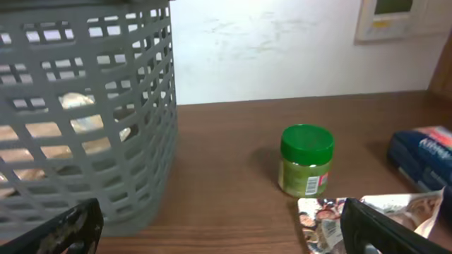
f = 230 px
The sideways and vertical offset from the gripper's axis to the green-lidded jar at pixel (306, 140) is 103 mm right and 64 mm down.
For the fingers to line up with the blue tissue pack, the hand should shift 264 mm right.
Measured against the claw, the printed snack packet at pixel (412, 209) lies right.
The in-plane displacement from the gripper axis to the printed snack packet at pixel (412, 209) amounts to 188 mm right and 99 mm down.
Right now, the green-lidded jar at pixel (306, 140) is 220 mm from the gripper tips.
